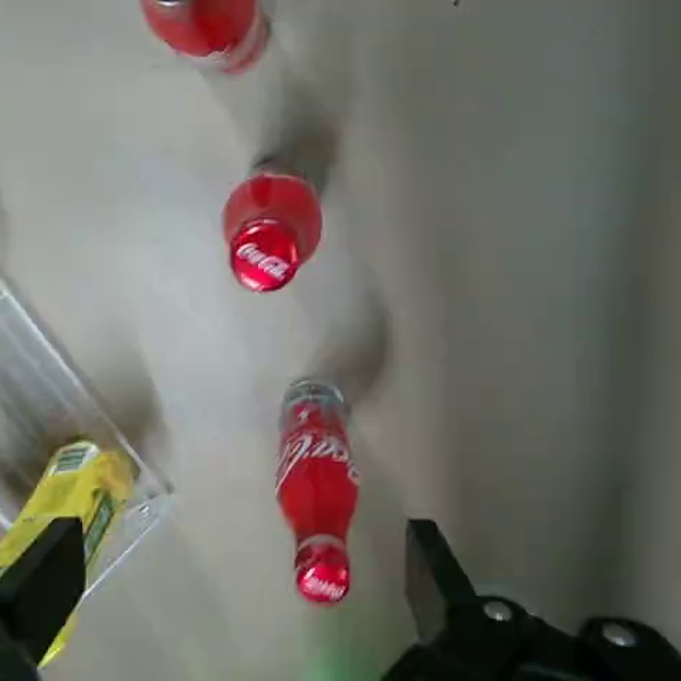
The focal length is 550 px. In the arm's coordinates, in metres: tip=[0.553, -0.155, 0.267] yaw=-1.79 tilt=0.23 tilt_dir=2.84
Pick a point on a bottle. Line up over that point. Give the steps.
Bottle: pixel (318, 478)
Where the gripper would land: (279, 289)
Gap right in the picture ≈ 0.026 m
Gap up in the picture ≈ -0.085 m
Picture right, in the arm's axes = (cos(yaw), sin(yaw)) = (cos(-1.79), sin(-1.79)) = (-0.217, -0.976)
Picture up, in the arm's axes = (-sin(yaw), cos(yaw)) = (0.976, -0.217)
Move = gap right × picture right + gap up × picture up = 0.026 × (-0.217, -0.976) + (-0.085) × (0.976, -0.217) = (-0.089, -0.007) m
Target = tip + move = (0.553, -0.155) + (-0.089, -0.007) = (0.464, -0.162) m
Length of the move = √((-0.089)² + (-0.007)²) = 0.089 m
Lined up before moving (within 0.02 m)? 0.089 ≥ 0.02, so no
